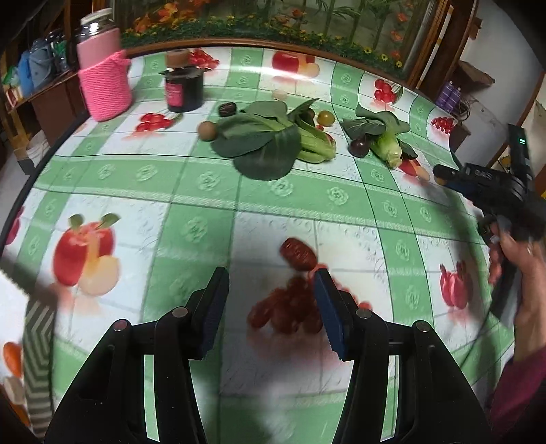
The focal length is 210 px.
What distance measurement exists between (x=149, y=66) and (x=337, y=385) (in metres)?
0.56

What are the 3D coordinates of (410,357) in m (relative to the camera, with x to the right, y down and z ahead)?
(0.052, 0.050, 0.053)

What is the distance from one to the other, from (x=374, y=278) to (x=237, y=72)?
0.39 m

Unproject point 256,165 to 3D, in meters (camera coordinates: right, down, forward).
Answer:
(-0.014, -0.056, 0.198)

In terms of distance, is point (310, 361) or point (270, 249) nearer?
point (310, 361)

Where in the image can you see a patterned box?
[36,355]

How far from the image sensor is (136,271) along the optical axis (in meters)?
0.13

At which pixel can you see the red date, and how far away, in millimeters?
(298, 253), 146 millimeters

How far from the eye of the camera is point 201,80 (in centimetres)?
22.8

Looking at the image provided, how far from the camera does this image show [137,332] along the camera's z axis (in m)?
0.07

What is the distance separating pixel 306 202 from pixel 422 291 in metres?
0.15

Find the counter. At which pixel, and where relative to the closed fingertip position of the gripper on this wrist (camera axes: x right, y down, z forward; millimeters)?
(191, 191), offset (-71, -63, 47)

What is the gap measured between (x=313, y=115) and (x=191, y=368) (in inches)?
12.20

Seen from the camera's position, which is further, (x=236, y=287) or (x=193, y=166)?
(x=193, y=166)

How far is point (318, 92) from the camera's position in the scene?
1.087 feet

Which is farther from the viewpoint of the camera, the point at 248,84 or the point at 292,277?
the point at 248,84

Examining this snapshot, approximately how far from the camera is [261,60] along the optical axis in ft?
1.00

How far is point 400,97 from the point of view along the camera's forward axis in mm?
326

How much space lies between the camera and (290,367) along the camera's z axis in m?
0.12

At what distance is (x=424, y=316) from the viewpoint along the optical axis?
14.6 centimetres
